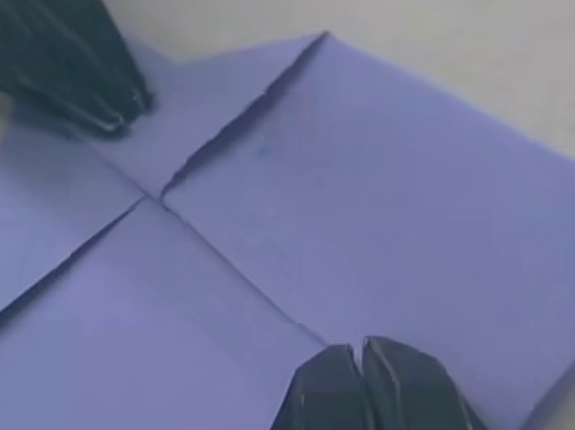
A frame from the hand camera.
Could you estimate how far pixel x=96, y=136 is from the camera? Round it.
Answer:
The distance from the camera to pixel x=96, y=136 is 14 cm.
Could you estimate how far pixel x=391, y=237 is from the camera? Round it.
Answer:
The distance from the camera to pixel x=391, y=237 is 11 cm.
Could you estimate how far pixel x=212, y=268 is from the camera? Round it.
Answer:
The distance from the camera to pixel x=212, y=268 is 12 cm.
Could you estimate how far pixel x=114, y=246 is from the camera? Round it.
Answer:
The distance from the camera to pixel x=114, y=246 is 13 cm.
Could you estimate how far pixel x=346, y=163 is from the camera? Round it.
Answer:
The distance from the camera to pixel x=346, y=163 is 12 cm.
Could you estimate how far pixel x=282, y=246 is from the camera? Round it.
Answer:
The distance from the camera to pixel x=282, y=246 is 12 cm.
